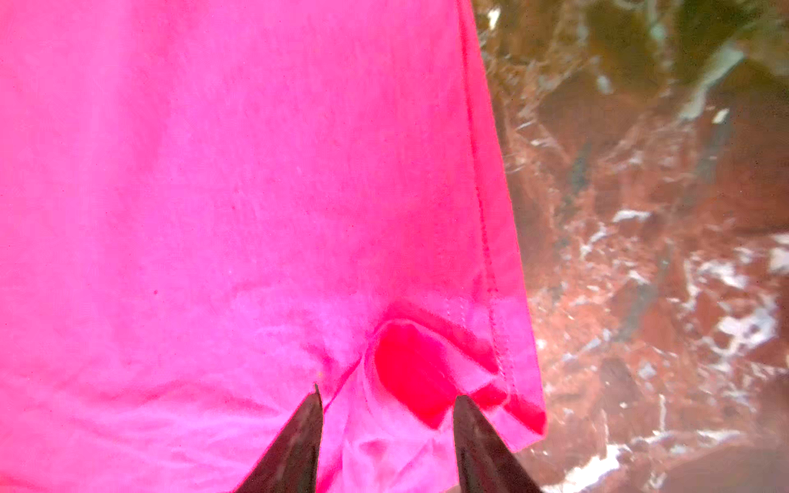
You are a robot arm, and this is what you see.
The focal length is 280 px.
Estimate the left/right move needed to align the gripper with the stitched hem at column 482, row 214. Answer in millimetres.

right: 46 mm

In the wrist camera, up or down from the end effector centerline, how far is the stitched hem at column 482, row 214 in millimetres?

up: 44 mm

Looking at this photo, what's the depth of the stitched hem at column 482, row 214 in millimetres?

125 mm

